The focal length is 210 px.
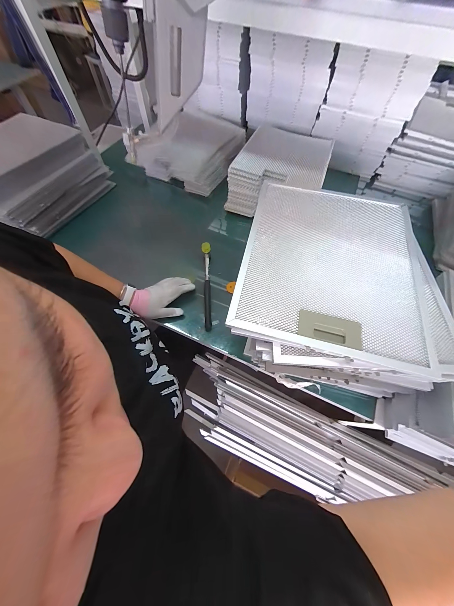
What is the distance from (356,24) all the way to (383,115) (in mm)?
510

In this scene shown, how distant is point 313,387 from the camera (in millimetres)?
475

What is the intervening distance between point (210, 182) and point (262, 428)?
0.788 meters

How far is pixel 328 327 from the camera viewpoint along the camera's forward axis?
295mm

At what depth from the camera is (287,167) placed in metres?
0.673

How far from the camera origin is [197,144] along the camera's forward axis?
756 millimetres

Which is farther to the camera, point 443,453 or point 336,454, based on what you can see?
point 336,454

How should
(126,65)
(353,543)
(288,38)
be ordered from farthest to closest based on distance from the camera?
(126,65) > (288,38) > (353,543)

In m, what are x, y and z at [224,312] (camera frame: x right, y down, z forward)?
(-0.010, 0.048, 1.053)

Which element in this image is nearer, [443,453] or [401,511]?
[401,511]

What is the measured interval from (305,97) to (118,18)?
773 millimetres

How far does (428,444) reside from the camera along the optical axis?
0.409 m

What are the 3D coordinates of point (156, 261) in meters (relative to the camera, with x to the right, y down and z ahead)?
(-0.342, -0.202, 1.038)

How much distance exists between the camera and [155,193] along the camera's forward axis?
0.863m

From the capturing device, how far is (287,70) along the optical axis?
0.709 meters

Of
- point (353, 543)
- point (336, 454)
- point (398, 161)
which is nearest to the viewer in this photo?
point (353, 543)

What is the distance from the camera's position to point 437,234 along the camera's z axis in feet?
2.167

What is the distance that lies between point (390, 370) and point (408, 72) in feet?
2.852

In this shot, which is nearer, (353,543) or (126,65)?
(353,543)

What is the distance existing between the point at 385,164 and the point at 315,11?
64.7 cm

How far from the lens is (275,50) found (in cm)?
66.2

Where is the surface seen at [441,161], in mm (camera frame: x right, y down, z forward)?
(725, -475, 717)

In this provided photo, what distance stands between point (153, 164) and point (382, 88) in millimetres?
761
